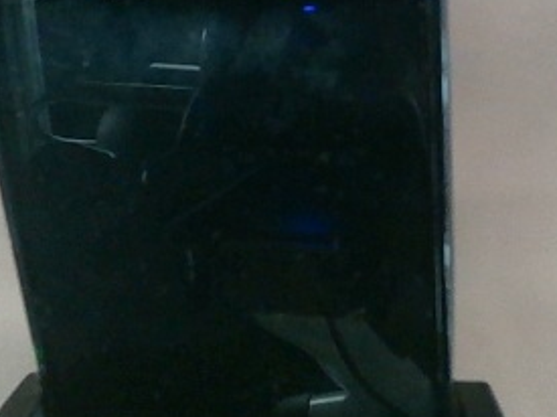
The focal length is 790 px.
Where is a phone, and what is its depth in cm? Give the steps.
Pixel: (219, 134)
Edge pixels: (24, 283), (449, 275)
Size in the image = √((449 − 24)² + (283 − 275)²) = 425 px
Real size ≈ 6.6 cm
Depth = focal length × real size ÷ size in the image = 790 × 6.6 ÷ 425 = 12.3 cm
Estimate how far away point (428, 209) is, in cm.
11.6
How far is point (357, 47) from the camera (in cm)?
10.9
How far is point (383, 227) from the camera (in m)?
0.117
